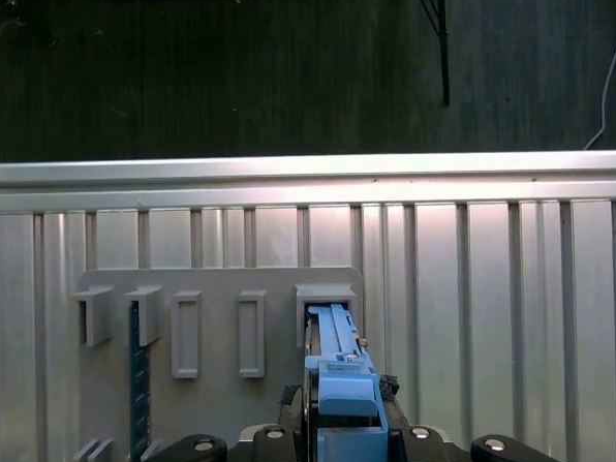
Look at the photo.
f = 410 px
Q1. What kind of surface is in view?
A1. It is a silvery, ribbed metal surface with a dark floor-like area beyond its edge.

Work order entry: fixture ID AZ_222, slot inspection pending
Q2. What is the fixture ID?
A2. AZ_222

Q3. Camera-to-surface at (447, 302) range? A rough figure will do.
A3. 30 cm.

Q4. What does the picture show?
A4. A gripper at the bottom edge reaches with a light blue part toward a grey slotted fixture on a ribbed metal surface.

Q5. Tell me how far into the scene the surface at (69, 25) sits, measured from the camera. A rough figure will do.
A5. 112 cm.

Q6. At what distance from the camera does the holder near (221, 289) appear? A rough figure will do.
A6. 29 cm.

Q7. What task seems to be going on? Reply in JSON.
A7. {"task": "inserting or removing a part at a grey slotted fixture"}

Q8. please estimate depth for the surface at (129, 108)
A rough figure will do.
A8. 112 cm.

